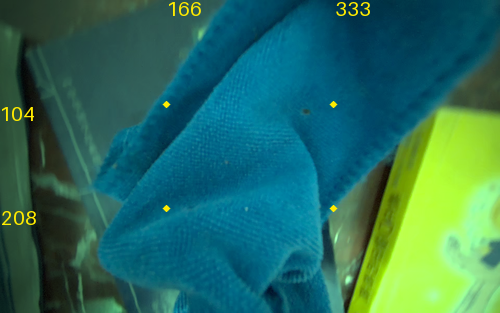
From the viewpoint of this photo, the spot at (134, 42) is 3.3 inches away.
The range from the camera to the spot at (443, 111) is 2.8 inches.
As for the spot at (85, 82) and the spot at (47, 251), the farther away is the spot at (47, 251).
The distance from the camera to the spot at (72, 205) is 4.1 inches.
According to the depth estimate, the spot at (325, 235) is 3.8 inches from the camera.
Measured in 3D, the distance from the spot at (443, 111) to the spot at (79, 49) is 6.5 inches.
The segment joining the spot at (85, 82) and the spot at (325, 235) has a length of 5.8 inches.
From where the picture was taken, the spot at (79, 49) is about 3.4 inches away.
